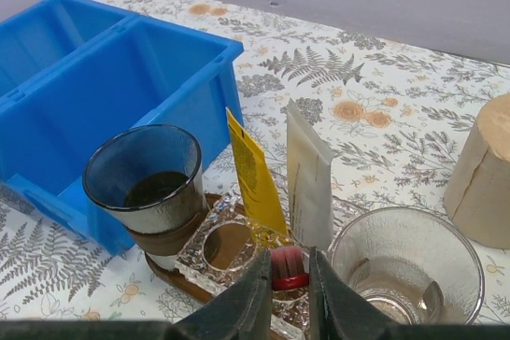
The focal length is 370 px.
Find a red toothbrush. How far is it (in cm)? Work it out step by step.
Pixel: (289, 275)
Edges: (286, 246), (291, 288)
Span in pixels = √((291 - 286)² + (288 - 246)²) = 42 px
Physical span ≈ 1.7 cm
Distance = focal length · physical span / span in pixels = 370 · 1.7 / 42 = 15.0 cm
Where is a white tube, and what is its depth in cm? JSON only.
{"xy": [309, 157], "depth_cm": 19.6}
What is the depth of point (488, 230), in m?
0.34
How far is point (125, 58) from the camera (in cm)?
42.8
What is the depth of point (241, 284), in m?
0.11
